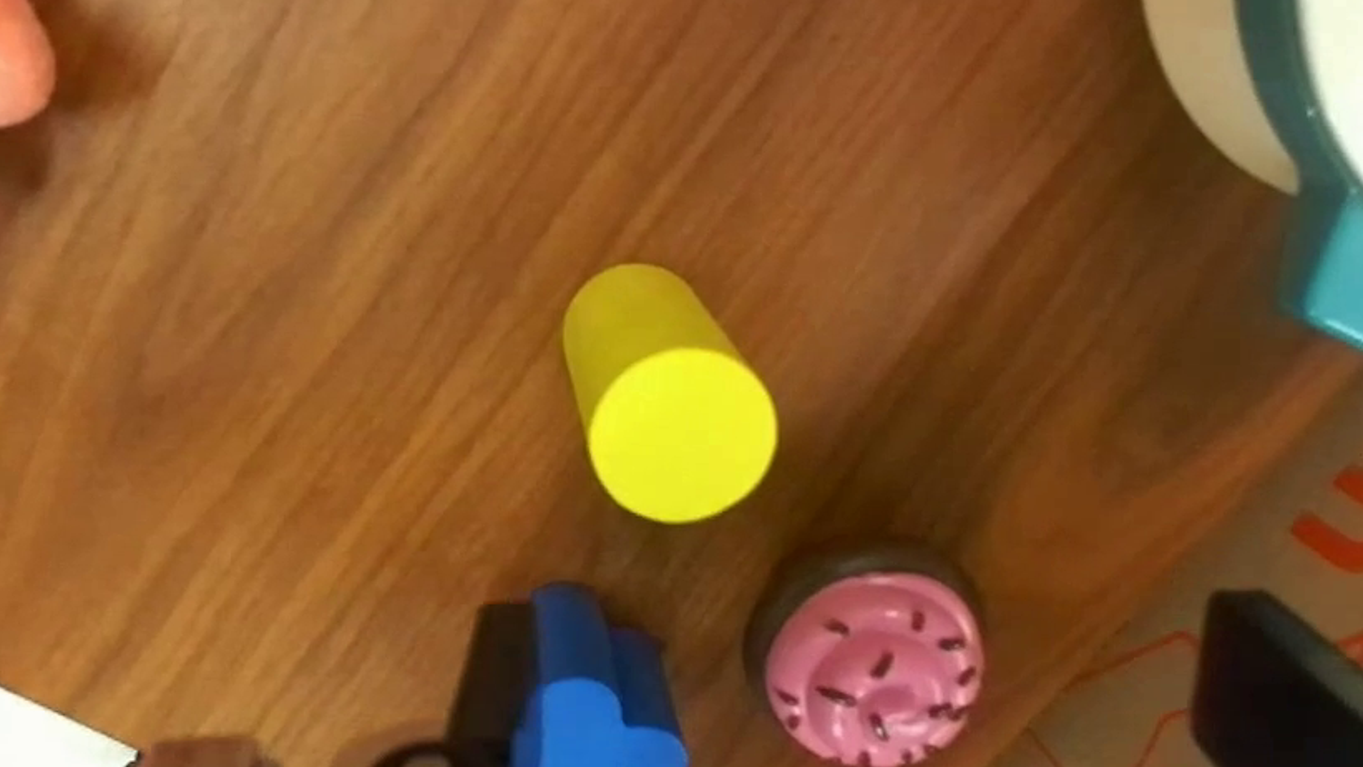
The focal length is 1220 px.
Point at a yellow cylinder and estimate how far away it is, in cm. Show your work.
Pixel: (674, 397)
Edges: (587, 449), (729, 342)
Size in pixels = √((729 - 587)² + (449 - 342)²) = 178 px
Physical size ≈ 2.7 cm
Distance from the camera = focal length × physical size / size in pixels = 1220 × 2.7 / 178 = 18.5 cm
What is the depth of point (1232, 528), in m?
0.290
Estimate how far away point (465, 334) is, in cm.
24.7
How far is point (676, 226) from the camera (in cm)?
24.2
